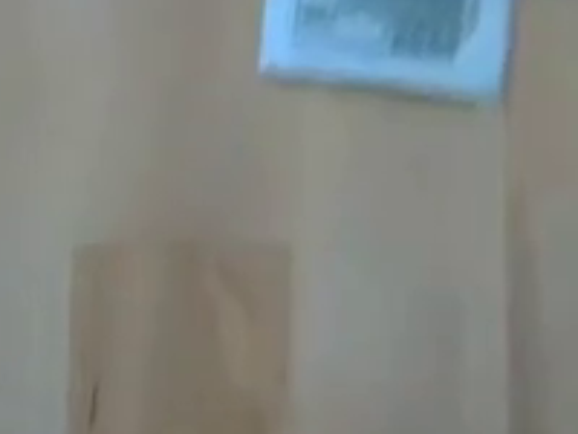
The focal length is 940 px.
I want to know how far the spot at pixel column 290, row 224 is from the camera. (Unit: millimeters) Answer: about 190 mm
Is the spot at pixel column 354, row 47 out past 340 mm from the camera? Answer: no
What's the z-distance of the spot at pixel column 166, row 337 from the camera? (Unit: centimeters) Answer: about 18.4 cm
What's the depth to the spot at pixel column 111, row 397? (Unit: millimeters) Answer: about 181 mm
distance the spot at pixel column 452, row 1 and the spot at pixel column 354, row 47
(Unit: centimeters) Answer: about 2.3 cm
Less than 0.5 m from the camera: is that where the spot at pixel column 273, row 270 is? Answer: yes
